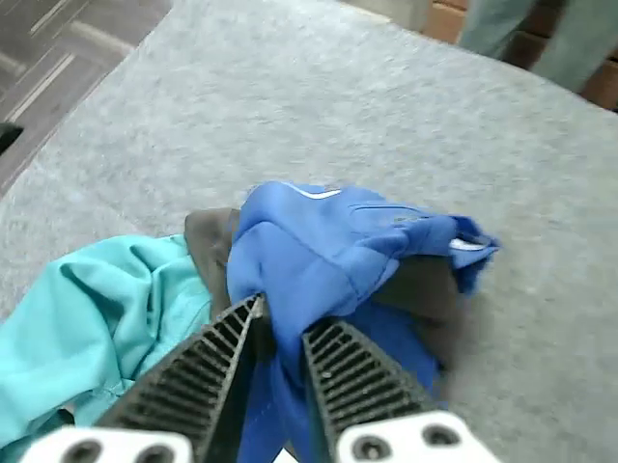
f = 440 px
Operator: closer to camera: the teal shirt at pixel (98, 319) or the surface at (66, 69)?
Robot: I'd say the teal shirt at pixel (98, 319).
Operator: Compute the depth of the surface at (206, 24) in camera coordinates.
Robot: 45.2 centimetres.
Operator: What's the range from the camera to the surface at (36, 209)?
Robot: About 38.9 centimetres.
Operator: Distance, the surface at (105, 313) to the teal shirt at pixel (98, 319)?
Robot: Looks like 0.9 centimetres.
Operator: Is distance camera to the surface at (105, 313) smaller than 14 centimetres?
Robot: no
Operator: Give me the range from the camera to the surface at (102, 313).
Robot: About 30.9 centimetres.
